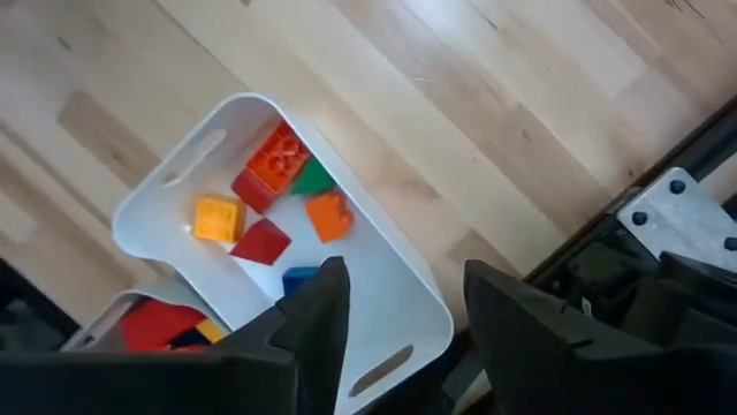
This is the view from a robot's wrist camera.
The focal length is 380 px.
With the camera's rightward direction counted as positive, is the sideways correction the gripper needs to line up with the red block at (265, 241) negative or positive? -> negative
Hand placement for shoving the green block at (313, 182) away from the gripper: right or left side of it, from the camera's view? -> right
